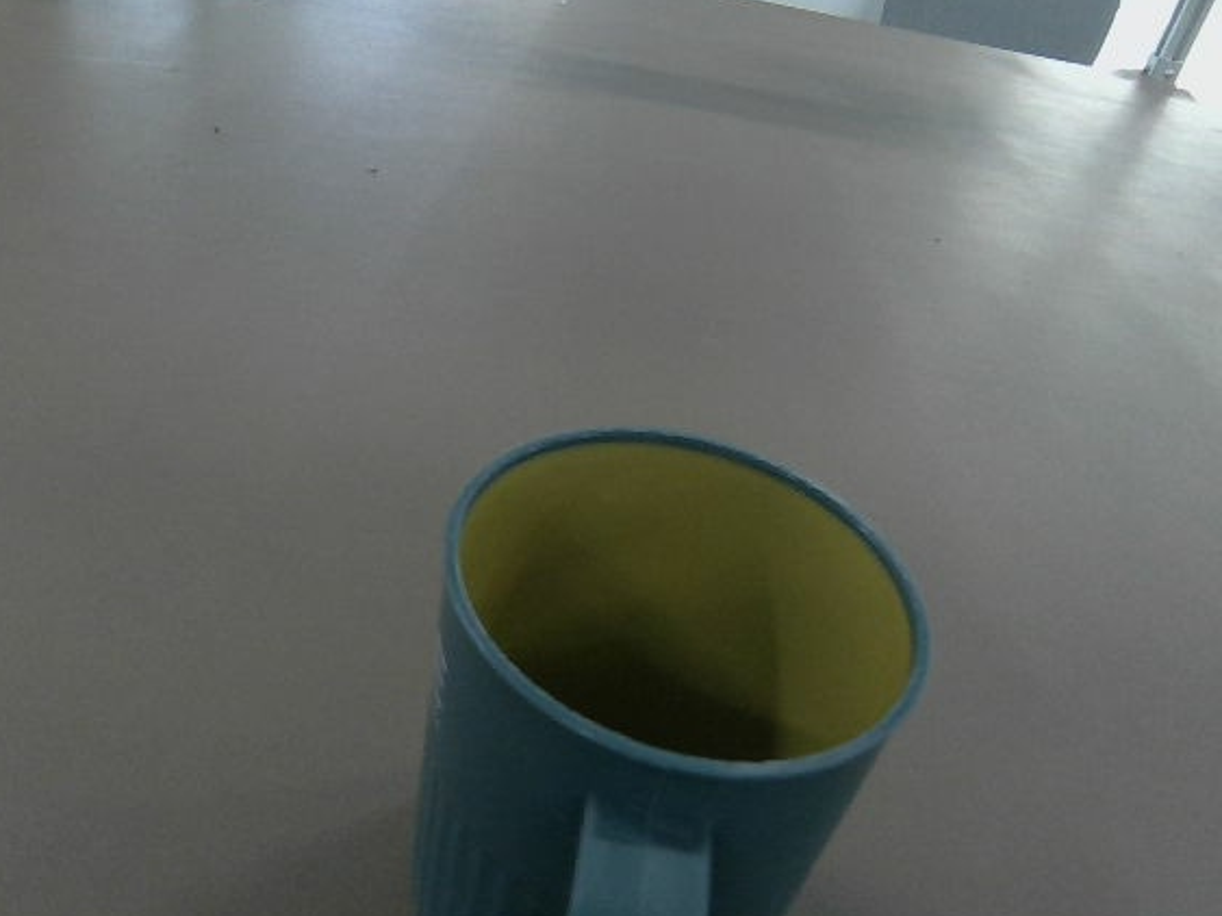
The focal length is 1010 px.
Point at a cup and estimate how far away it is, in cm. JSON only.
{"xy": [684, 639], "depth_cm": 21.7}
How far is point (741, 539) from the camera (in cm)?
20.3
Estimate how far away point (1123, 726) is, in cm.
29.1
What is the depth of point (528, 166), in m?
0.599
